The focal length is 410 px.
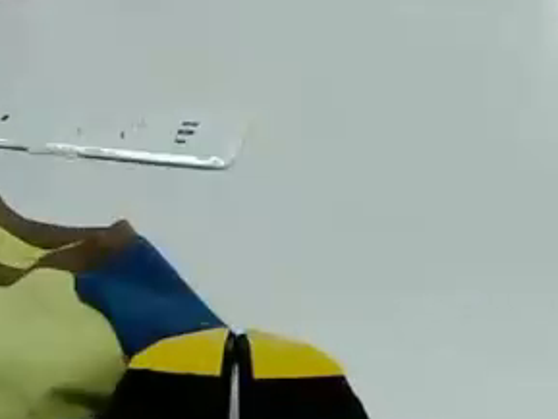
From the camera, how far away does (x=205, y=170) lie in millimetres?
255

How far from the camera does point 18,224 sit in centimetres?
22.0

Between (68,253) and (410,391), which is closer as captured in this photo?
(410,391)

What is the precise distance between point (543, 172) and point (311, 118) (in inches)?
6.66

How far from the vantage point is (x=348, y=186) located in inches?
9.32

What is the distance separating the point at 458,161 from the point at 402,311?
0.116 meters

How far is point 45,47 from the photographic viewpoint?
1.460 feet

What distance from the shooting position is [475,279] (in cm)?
18.6

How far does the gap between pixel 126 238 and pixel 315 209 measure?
0.104 m

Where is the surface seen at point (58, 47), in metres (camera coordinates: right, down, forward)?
(-0.281, -0.202, 0.436)

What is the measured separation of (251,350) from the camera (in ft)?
0.339

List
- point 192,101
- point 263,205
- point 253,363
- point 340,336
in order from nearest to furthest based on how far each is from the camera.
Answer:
1. point 253,363
2. point 340,336
3. point 263,205
4. point 192,101

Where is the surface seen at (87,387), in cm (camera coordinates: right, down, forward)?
(-6.7, 6.9, 13.0)

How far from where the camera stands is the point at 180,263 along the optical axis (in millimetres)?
206

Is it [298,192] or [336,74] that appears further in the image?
[336,74]

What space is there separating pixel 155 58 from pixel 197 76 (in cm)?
7.1

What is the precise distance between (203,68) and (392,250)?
9.61 inches

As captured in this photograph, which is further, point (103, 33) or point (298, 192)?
point (103, 33)

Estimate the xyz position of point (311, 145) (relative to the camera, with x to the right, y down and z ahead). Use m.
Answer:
(0.022, -0.041, 0.264)

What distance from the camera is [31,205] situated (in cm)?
23.8

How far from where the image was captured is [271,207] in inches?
9.03

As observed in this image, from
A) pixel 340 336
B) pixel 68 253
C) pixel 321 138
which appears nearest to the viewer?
pixel 340 336

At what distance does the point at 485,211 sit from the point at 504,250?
2.8 centimetres
